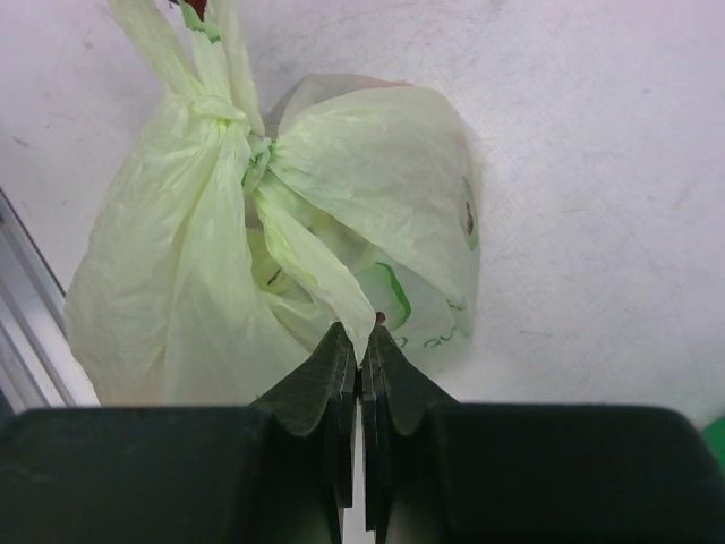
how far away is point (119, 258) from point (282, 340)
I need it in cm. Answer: 7.5 centimetres or so.
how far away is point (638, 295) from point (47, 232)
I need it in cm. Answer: 49.0 centimetres or so.
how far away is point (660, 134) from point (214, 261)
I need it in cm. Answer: 34.9 centimetres or so.
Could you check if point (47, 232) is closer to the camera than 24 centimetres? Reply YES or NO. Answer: NO
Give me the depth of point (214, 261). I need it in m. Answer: 0.172 metres, roughly.
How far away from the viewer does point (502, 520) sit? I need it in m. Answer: Around 0.027 metres.
